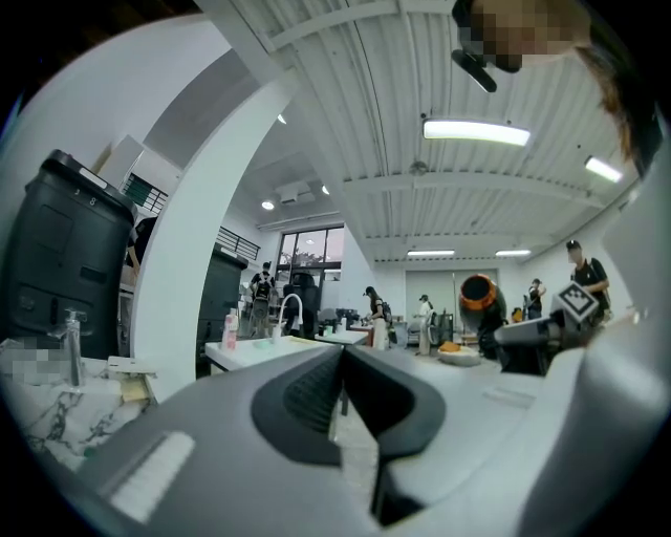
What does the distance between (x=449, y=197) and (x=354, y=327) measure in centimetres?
303.9

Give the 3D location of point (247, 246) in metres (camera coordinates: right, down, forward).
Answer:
(-4.294, -0.978, 6.762)

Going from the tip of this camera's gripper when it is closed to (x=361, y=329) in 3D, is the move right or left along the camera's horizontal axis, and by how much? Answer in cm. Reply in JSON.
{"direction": "right", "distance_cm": 42.1}

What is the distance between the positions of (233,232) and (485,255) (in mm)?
10021

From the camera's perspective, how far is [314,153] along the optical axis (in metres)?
1.600

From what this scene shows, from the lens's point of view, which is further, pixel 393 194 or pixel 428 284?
pixel 428 284

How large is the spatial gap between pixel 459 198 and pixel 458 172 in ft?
2.254

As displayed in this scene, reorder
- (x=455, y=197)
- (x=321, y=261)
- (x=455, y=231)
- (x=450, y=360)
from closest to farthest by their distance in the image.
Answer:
(x=455, y=197), (x=450, y=360), (x=455, y=231), (x=321, y=261)

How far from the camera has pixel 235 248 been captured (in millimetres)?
6190

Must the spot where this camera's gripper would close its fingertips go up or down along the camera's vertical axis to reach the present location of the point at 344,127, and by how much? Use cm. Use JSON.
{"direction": "up", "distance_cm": 167.4}

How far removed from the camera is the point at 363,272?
19.667 feet

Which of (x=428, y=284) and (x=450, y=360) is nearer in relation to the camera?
(x=450, y=360)

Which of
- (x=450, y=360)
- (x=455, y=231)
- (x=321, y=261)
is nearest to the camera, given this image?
(x=450, y=360)

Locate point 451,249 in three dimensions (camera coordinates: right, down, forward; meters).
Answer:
(3.089, -0.517, 3.803)

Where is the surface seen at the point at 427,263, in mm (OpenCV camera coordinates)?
(3237, -147, 5370)

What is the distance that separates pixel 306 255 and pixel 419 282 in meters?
4.867

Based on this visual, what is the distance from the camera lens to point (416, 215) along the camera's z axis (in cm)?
299.5

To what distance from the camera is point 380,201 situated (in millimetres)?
2735

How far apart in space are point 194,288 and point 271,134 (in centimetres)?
512.8

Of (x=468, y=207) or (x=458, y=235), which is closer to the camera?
(x=468, y=207)

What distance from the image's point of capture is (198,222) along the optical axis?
0.465 metres

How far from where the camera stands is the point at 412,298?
5.279m

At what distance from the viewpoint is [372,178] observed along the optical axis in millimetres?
2189

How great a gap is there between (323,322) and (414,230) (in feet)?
10.072

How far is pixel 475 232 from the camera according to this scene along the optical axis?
3.225 metres

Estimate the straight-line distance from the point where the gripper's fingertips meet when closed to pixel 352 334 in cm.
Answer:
209.8

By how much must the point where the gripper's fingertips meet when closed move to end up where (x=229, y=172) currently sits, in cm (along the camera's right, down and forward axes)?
(-50.7, -48.5, 45.2)
